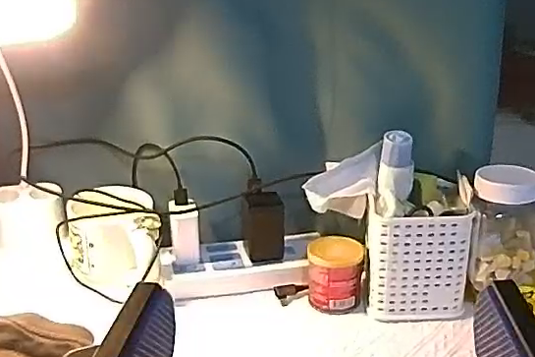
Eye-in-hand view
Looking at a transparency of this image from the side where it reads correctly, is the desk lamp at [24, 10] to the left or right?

left

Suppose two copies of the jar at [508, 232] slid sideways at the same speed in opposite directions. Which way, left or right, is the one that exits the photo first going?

right

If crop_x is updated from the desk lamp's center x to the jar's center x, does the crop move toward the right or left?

right

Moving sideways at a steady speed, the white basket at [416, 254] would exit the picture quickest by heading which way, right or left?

right

